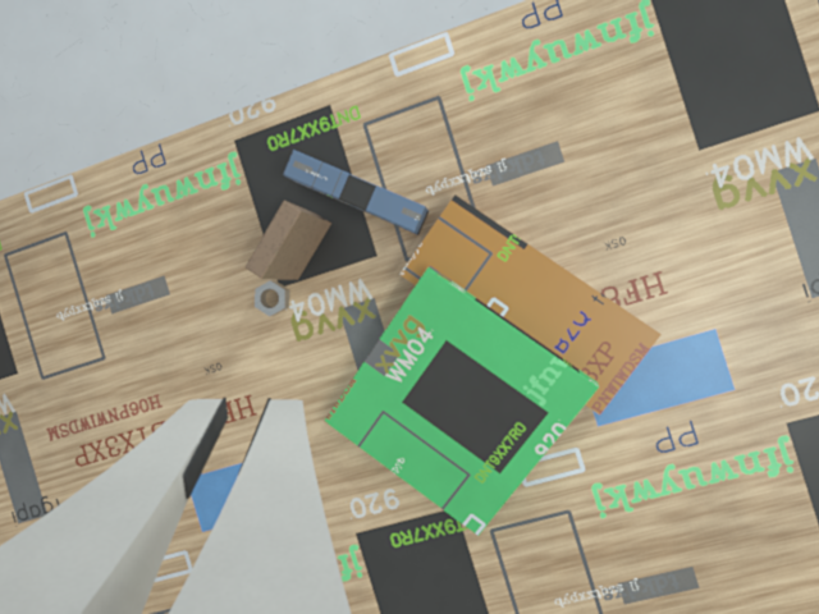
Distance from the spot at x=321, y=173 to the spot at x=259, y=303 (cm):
9 cm
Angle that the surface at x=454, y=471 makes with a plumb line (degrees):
81 degrees
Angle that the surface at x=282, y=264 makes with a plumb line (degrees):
0 degrees
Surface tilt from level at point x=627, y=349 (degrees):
0 degrees
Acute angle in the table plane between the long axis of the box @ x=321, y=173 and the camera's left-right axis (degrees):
24 degrees
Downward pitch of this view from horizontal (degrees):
83 degrees
